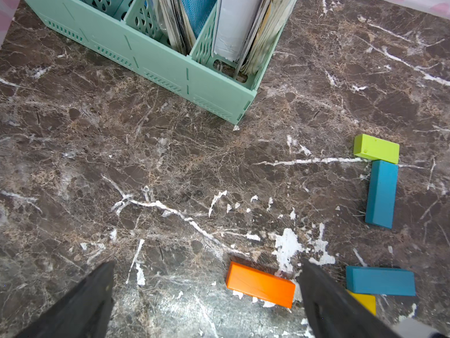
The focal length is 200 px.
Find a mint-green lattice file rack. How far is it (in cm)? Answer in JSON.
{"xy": [113, 24], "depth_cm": 21.4}
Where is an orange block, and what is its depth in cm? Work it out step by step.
Location: (250, 281)
Edges: (227, 274), (293, 295)
Span in the image = sqrt((293 - 227)^2 + (295 - 274)^2) = 69 px
Real span ≈ 9.1 cm
Depth = focal length * real span / span in the image = 200 * 9.1 / 69 = 26.4 cm
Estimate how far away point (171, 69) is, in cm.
24.2
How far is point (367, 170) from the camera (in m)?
0.304
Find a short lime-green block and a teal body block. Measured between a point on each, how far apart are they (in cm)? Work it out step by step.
Short lime-green block: at (372, 148), depth ≈ 29.4 cm
Teal body block: at (392, 281), depth ≈ 26.7 cm
Offset across the image ≈ 17.3 cm
Depth offset = 29.4 - 26.7 = 2.7 cm
Distance = sqrt(offset across the image^2 + depth offset^2) = sqrt(17.3^2 + 2.7^2) = 17.5 cm
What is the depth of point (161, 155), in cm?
28.5
